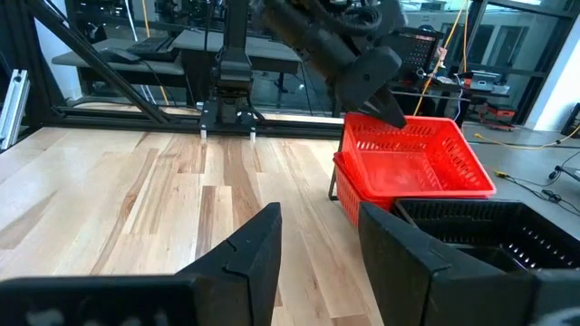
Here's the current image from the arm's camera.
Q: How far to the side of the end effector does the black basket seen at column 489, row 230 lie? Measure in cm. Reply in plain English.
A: Looks like 19.7cm to the right.
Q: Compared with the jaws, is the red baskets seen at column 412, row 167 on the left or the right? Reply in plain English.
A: Pretty sure it's right.
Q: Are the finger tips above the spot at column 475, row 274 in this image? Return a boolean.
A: True.
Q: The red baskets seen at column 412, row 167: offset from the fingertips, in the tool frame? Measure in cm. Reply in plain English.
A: It's 16.3cm to the right, 10.3cm down and 31.0cm forward.
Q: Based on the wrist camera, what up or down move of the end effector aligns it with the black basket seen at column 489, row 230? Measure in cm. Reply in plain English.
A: Go 12.1cm down.
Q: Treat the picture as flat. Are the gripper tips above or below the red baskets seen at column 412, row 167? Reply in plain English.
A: In the picture, the gripper tips are below the red baskets seen at column 412, row 167.
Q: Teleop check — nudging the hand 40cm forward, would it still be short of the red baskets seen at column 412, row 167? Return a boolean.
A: false
